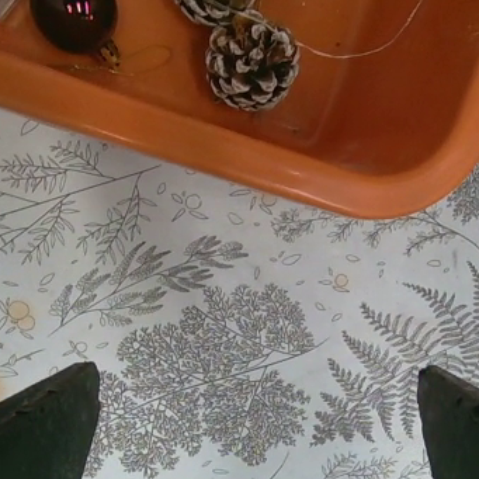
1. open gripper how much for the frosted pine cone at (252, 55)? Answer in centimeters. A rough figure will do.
Something like 4 centimeters.
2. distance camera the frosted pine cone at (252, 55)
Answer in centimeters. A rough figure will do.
Maybe 24 centimeters.
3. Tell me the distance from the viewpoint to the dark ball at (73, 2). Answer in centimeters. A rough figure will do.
The dark ball at (73, 2) sits about 23 centimeters away.
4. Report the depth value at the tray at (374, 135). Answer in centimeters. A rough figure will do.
The camera is 25 centimeters from the tray at (374, 135).
